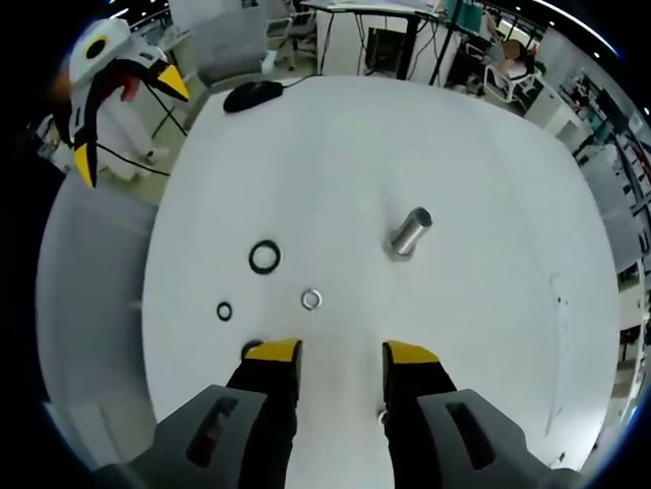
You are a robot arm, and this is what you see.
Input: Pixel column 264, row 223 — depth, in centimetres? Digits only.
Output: 21.6
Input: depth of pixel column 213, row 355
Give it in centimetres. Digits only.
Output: 16.8
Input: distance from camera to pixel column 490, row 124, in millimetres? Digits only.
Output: 312
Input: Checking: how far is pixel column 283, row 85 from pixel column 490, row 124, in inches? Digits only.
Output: 17.1
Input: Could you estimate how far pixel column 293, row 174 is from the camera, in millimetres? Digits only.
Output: 237
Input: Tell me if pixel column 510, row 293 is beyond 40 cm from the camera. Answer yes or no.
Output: no
